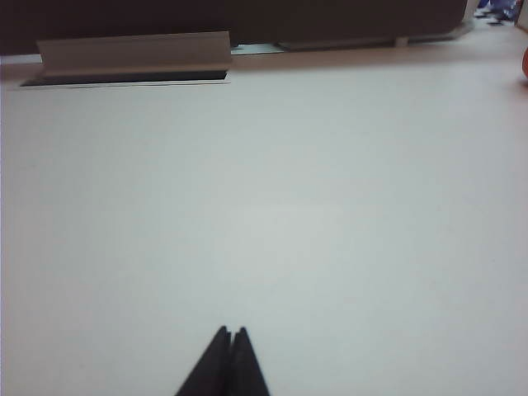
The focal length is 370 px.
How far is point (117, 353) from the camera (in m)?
0.240
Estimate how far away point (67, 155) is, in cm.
45.7
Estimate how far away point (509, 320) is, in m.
0.243
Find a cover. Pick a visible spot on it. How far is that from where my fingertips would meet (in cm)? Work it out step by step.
Where the fingertips would meet: pixel (233, 342), depth ≈ 9.6 cm
Cover: pixel (135, 50), depth ≈ 70.6 cm
Forward = object depth − fingertip depth = 70.6 − 9.6 = 61.0 cm
Right of the fingertips ≈ -24.0 cm
Down from the fingertips ≈ -31.1 cm
Distance = √(forward² + right² + down²) = √(61.0² + (-24.0)² + (-31.1)²) = 72.6 cm
